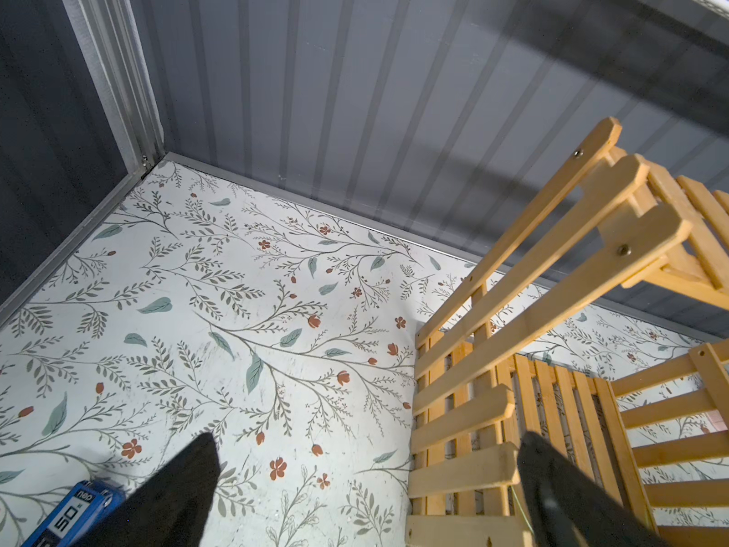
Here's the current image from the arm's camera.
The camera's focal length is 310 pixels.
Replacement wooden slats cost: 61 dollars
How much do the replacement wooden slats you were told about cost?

The replacement wooden slats cost 61 dollars.

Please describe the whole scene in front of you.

A white surface printed with leafy branches and small reddish flowers is bordered by dark grey ribbed panels. Light wooden slatted furniture stands on the right, and part of a blue object with white lettering shows at the lower left. Two dark, blurry gripper fingers reach in from the bottom edge.

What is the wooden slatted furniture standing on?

The floral-patterned surface

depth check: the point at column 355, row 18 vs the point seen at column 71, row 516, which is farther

the point at column 355, row 18

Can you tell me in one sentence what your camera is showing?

The picture shows light wooden slatted furniture on a white surface with a floral pattern, enclosed by dark grey ribbed walls.

